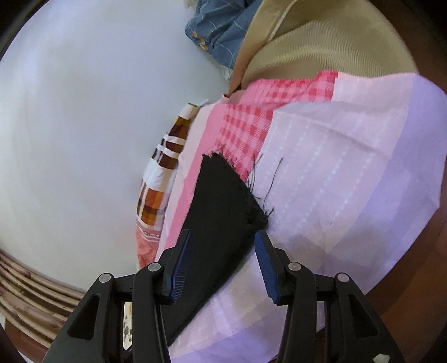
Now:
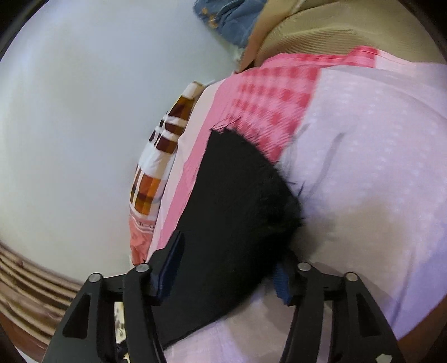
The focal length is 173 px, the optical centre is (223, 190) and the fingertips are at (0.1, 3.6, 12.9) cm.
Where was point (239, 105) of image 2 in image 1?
[224, 133]
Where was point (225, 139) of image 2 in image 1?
[214, 162]
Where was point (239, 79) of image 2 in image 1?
[224, 110]
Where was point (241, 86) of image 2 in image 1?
[226, 116]
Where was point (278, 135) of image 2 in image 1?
[247, 162]
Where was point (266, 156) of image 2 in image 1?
[240, 178]
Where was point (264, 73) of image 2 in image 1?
[239, 108]
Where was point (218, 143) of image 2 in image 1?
[209, 166]
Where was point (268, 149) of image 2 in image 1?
[241, 172]
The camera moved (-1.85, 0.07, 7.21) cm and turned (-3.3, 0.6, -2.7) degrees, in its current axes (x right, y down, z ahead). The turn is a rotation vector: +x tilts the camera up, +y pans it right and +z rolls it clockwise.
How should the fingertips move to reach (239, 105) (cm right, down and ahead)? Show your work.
Same point in image 1: (224, 133)
Lens distortion: too large to triangulate
Depth ≈ 22.6 cm
Right of the camera ≈ 2.3 cm
Down from the camera ≈ -12.2 cm
Offset = (right, down, depth) − fingertips = (2.3, -12.2, 22.6) − (0.1, 3.6, 12.9) = (2.2, -15.8, 9.7) cm
Would closing now pinch that exact spot? no
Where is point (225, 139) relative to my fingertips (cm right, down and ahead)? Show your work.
Same point in image 1: (214, 162)
Lens distortion: too large to triangulate
Depth ≈ 21.1 cm
Right of the camera ≈ 0.3 cm
Down from the camera ≈ -6.4 cm
Offset = (right, down, depth) − fingertips = (0.3, -6.4, 21.1) − (0.1, 3.6, 12.9) = (0.2, -10.0, 8.2) cm
Would closing now pinch that exact spot? no
